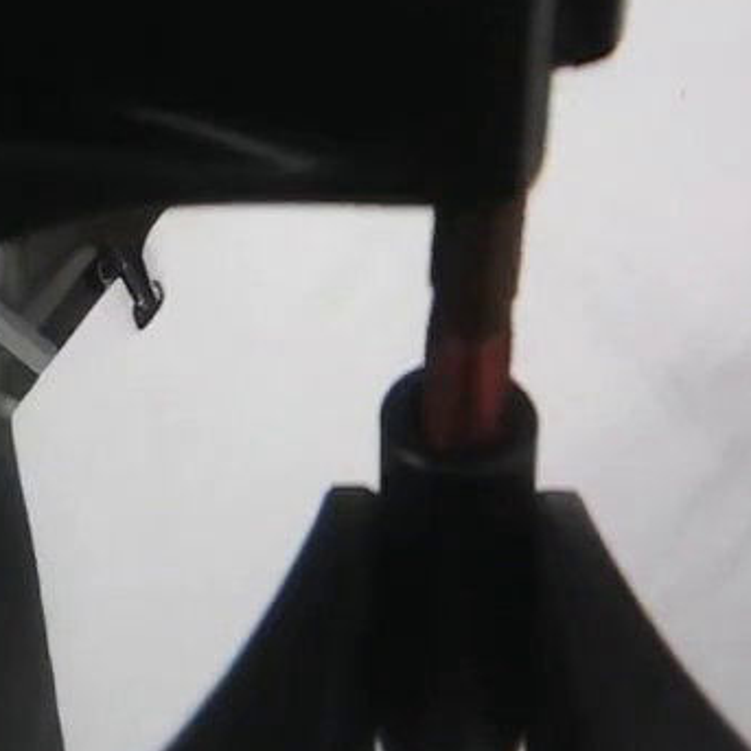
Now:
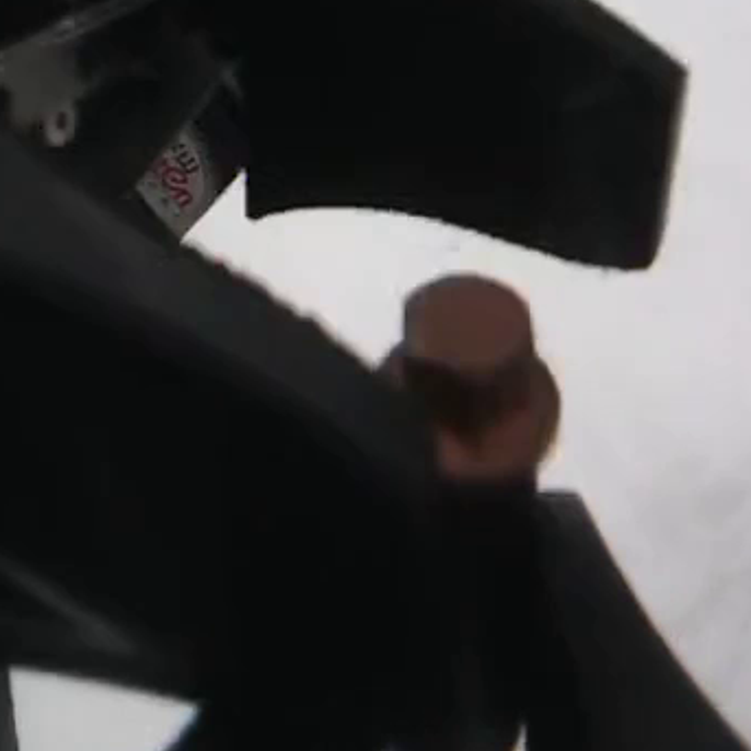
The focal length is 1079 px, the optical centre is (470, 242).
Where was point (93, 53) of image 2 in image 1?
moved
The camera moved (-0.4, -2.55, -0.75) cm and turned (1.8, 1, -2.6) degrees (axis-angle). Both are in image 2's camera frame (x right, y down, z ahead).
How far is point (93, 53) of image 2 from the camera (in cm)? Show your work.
In image 1: it moved, so can't triangulate
Depth ≈ 13.1 cm
